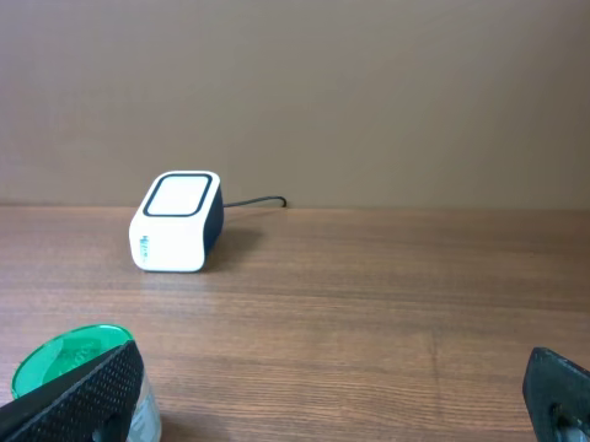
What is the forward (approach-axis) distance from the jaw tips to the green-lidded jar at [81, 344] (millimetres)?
122 millimetres
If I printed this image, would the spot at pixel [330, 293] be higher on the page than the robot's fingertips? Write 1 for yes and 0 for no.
1
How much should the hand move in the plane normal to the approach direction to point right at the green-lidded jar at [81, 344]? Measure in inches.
6 inches left; 4 inches down
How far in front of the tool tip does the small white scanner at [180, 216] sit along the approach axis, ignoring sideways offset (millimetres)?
357 millimetres
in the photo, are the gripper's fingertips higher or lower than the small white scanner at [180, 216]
lower
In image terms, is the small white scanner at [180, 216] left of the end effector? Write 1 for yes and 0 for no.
1
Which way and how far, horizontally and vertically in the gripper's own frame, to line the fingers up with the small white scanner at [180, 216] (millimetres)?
184 millimetres left; 121 millimetres down
